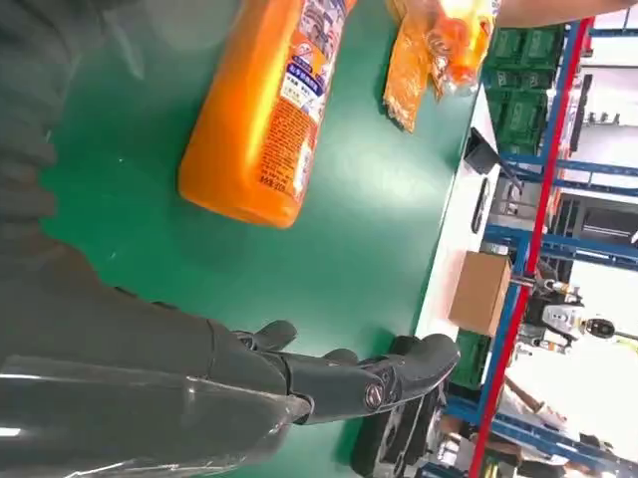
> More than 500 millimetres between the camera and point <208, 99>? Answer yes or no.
No
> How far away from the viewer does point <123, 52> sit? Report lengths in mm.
253 millimetres.
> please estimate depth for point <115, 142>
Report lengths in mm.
Its depth is about 261 millimetres.
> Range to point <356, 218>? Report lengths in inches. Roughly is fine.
The camera is 22 inches from point <356, 218>.
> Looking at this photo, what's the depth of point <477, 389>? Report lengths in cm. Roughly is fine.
Around 238 centimetres.
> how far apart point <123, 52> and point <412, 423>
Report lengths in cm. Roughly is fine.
Approximately 83 centimetres.
